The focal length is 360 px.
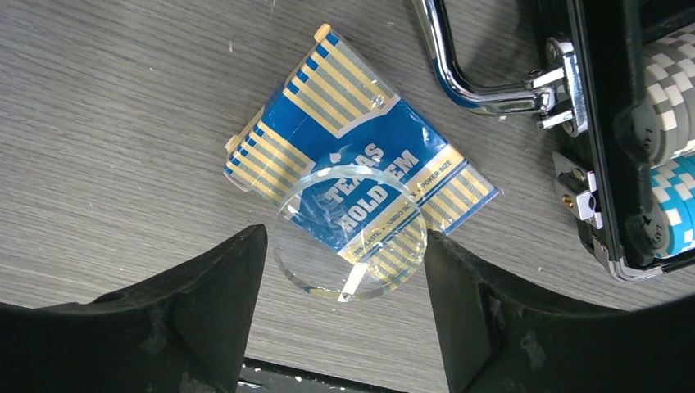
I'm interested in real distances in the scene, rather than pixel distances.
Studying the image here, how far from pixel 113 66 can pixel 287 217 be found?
9.0 cm

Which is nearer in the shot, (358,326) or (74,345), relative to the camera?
(74,345)

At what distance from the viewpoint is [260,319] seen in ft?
0.68

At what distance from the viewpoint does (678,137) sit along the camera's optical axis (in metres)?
0.10

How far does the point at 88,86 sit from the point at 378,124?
117mm

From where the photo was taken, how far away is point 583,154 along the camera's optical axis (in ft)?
0.42

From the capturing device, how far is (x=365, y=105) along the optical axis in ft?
0.41

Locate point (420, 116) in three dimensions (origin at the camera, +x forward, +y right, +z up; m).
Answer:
(0.128, 0.026, 0.029)

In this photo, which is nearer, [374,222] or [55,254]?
[374,222]

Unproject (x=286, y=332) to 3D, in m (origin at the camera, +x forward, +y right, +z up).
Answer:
(0.211, -0.038, -0.080)

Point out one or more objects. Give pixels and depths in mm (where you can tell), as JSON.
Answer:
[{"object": "clear disc", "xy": [352, 270]}, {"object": "blue card deck", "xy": [362, 160], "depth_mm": 135}]

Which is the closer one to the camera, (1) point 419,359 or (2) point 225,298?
(2) point 225,298

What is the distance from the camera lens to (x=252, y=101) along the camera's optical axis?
0.14 metres

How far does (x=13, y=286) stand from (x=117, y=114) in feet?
0.41

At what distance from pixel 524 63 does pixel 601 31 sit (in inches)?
1.58

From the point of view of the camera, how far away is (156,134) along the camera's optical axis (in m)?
0.15

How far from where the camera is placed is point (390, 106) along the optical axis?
12.5cm

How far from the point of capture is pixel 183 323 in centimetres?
7.9
